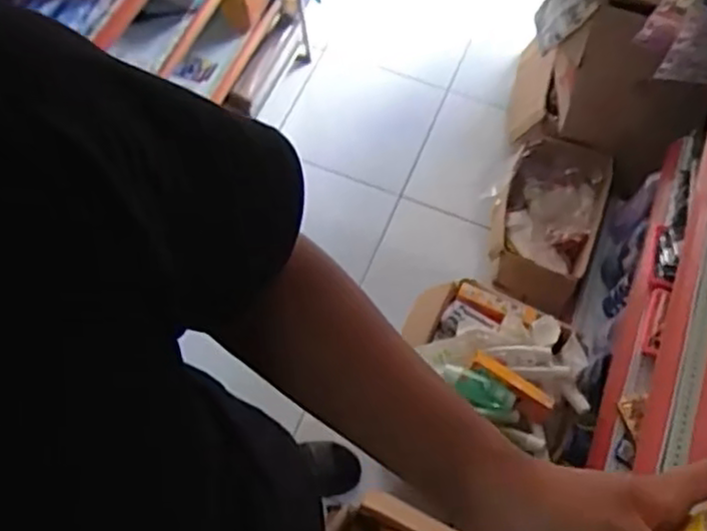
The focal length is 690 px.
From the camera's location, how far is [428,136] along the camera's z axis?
1953mm

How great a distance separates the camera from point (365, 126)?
200.3 cm

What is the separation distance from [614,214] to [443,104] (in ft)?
1.924

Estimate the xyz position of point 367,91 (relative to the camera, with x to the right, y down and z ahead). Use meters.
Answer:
(0.040, -0.516, 2.047)

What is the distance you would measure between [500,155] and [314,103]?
0.568 meters

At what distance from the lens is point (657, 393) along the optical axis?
1151 mm

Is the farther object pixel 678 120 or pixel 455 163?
pixel 455 163

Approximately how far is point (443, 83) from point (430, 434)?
5.617 feet

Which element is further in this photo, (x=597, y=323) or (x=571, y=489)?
(x=597, y=323)

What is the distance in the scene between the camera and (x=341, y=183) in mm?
1919

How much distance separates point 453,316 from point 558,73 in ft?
2.302

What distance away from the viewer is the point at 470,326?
132.2cm

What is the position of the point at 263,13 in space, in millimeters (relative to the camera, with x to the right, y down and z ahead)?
(-233, -655, 1791)

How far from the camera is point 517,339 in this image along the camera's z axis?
1.304 meters

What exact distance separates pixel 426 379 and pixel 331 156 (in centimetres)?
155.8

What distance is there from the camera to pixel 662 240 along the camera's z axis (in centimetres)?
131.7

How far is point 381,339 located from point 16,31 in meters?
0.265

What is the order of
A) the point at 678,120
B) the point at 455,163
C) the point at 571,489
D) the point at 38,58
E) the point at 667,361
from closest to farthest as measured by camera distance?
the point at 38,58 → the point at 571,489 → the point at 667,361 → the point at 678,120 → the point at 455,163

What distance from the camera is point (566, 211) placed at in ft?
5.625

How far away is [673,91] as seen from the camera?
1.500 m

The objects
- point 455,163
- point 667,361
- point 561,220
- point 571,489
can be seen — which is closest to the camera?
point 571,489

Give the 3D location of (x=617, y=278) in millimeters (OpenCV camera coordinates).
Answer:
(604, 29, 1577)

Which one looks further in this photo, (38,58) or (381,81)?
(381,81)
